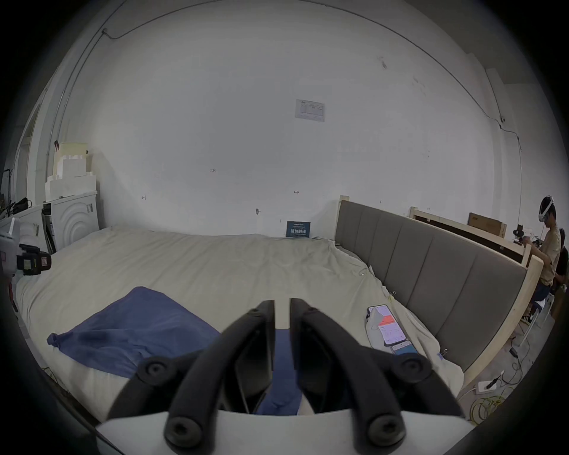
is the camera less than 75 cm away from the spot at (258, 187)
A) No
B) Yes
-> A) No
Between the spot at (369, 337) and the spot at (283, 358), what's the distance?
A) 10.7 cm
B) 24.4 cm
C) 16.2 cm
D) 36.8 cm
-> B) 24.4 cm
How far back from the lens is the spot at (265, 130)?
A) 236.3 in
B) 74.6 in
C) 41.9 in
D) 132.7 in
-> C) 41.9 in
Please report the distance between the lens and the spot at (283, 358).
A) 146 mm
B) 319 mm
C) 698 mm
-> B) 319 mm
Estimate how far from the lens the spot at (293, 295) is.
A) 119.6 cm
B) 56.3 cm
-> B) 56.3 cm
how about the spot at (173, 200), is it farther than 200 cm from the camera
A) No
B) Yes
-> A) No
